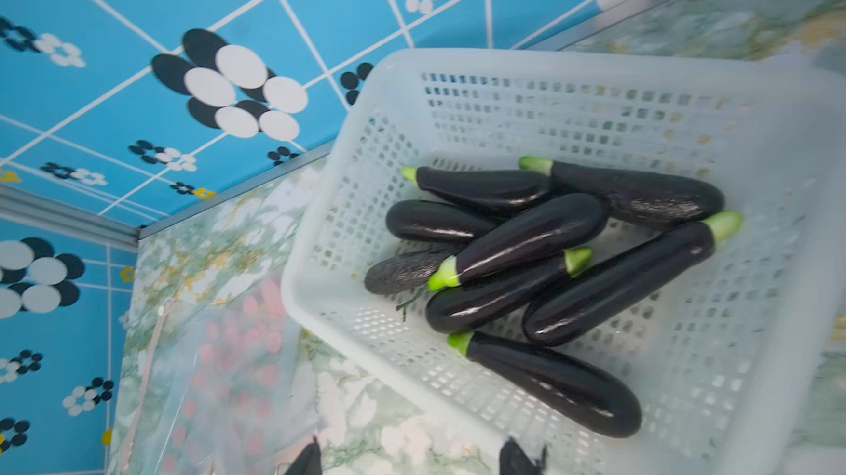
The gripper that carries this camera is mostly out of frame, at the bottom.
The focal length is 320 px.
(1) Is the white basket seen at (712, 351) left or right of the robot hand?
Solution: right
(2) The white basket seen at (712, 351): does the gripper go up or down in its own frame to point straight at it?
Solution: down
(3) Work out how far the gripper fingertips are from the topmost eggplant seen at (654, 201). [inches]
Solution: 10.8
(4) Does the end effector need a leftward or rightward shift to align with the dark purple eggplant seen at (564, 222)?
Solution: right
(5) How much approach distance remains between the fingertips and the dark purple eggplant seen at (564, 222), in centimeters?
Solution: 19.9
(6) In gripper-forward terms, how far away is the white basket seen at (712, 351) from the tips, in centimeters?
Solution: 11.0
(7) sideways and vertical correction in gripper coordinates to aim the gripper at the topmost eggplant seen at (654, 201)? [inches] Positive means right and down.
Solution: 7.7, -1.0
